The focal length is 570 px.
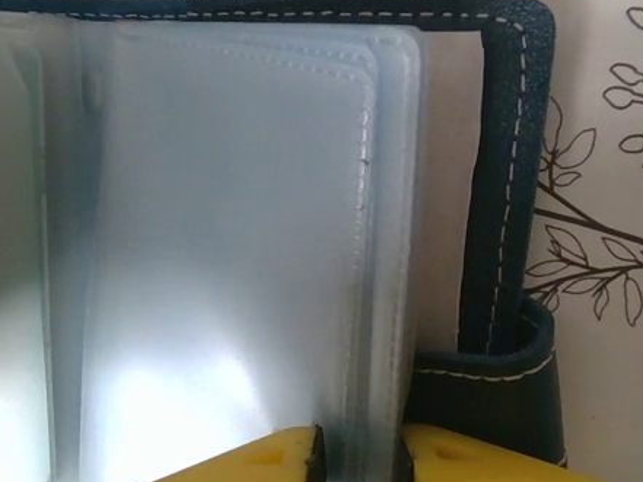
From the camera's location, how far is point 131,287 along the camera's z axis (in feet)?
0.33

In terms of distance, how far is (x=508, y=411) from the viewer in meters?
0.08

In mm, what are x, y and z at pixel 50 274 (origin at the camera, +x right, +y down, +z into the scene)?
(-50, 6, 108)

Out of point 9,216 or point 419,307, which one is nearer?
point 419,307

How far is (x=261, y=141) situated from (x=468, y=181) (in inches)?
1.25

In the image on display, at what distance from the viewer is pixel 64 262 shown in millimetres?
106

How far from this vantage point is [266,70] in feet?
0.28

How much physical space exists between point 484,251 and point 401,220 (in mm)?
14

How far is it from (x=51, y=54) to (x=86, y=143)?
0.64 inches

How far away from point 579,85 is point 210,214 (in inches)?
2.31

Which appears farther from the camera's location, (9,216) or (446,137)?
(9,216)

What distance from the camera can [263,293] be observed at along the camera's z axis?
0.09m

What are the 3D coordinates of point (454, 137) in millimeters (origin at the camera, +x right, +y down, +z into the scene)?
(20, -15, 83)

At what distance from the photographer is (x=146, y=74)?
0.09m

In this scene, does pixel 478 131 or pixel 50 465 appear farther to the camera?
pixel 50 465

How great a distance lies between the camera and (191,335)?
0.10 metres

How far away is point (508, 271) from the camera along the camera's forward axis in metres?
0.08
